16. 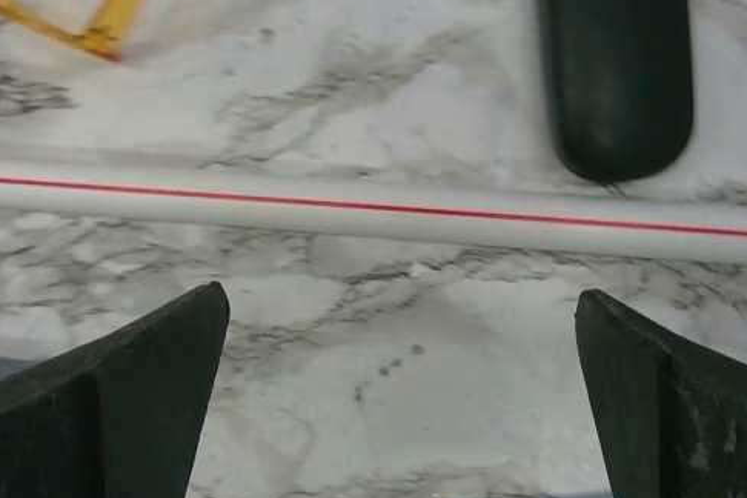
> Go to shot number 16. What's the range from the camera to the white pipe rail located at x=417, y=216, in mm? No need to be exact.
Approximately 263 mm
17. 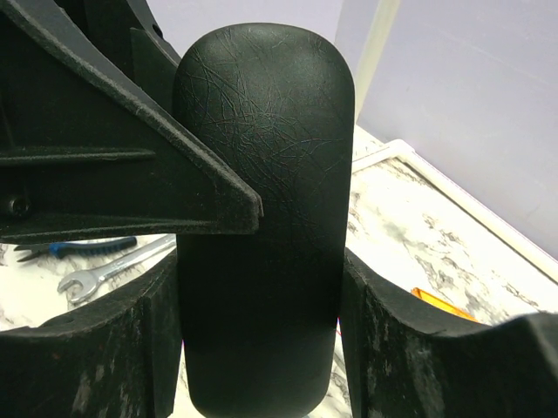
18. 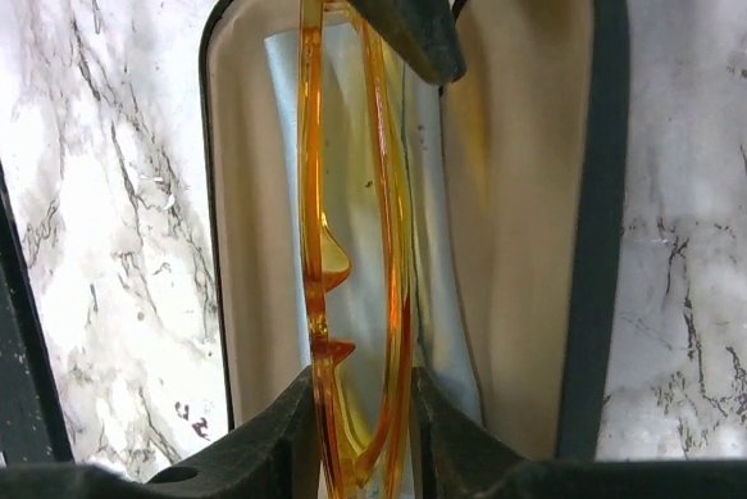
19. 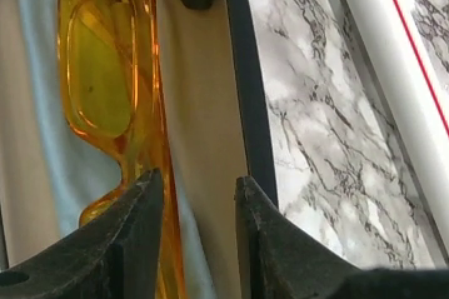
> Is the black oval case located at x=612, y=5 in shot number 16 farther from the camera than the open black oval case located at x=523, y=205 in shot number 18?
Yes
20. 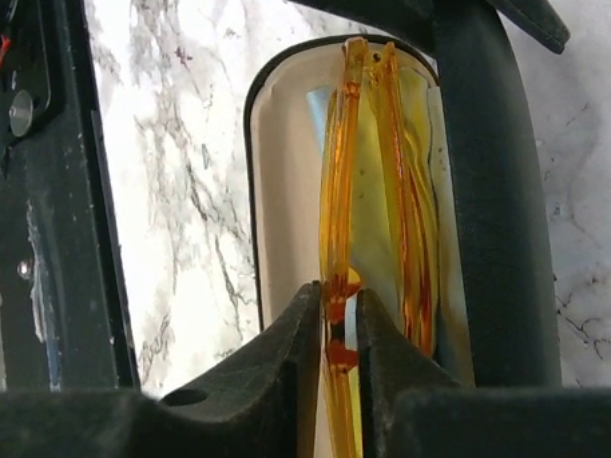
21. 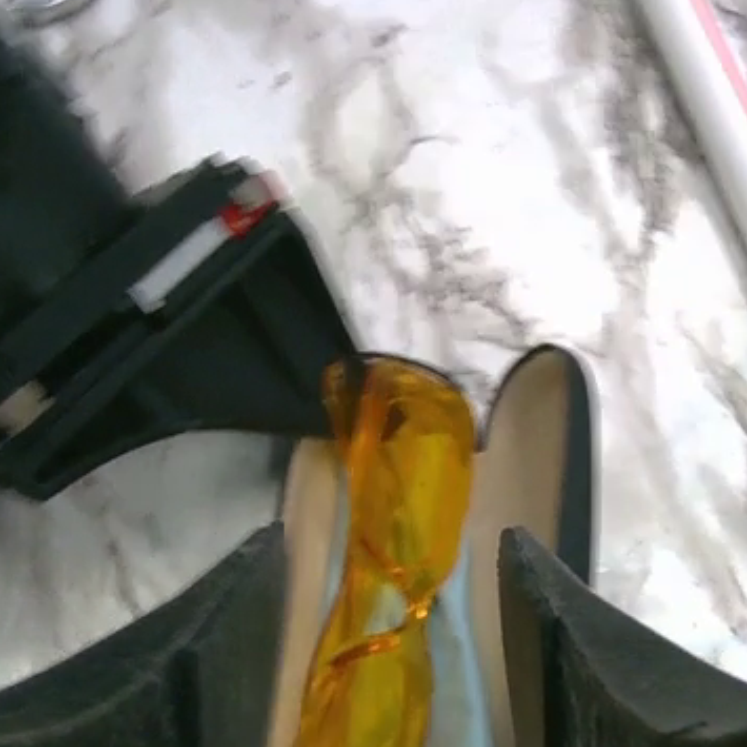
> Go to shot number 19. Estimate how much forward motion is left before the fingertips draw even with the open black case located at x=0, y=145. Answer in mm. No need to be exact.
Approximately 22 mm
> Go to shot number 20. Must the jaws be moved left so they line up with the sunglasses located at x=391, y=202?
No
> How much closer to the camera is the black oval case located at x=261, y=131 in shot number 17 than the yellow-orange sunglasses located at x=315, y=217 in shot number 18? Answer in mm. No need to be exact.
24 mm
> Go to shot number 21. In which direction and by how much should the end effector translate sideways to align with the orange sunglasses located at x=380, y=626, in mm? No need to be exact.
7 mm left
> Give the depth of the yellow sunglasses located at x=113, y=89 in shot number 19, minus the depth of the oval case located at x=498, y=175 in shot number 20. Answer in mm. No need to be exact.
90 mm
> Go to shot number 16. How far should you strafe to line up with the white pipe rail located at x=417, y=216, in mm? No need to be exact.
5 mm right
